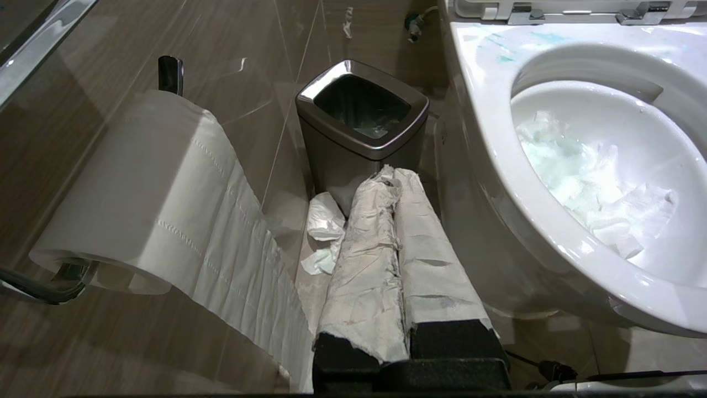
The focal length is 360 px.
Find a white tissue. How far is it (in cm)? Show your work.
Position in the image: (624, 213)
Edges: (521, 123), (659, 234)
Size in pixels = √((659 - 521)² + (234 - 123)²) = 177 px
Real size ≈ 25.4 cm
Distance from the camera = focal length · real size / size in pixels = 360 · 25.4 / 177 = 51.7 cm
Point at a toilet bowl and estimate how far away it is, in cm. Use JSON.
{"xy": [612, 75], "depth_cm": 56.1}
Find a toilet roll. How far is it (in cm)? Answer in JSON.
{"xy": [158, 214], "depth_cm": 17.5}
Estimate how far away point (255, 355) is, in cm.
55.9
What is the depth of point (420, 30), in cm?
93.7
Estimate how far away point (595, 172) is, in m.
0.593
